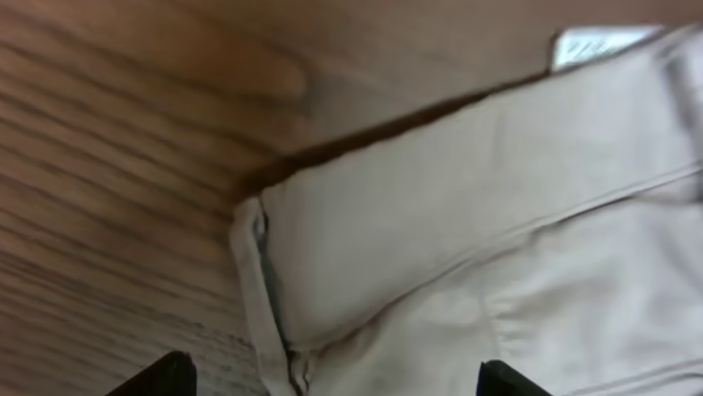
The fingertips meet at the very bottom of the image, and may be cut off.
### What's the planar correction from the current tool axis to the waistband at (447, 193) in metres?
right: 0.031m, up: 0.025m

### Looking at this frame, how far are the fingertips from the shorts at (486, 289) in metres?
roughly 0.059m

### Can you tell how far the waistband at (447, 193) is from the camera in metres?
roughly 0.124m

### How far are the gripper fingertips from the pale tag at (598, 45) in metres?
roughly 0.121m

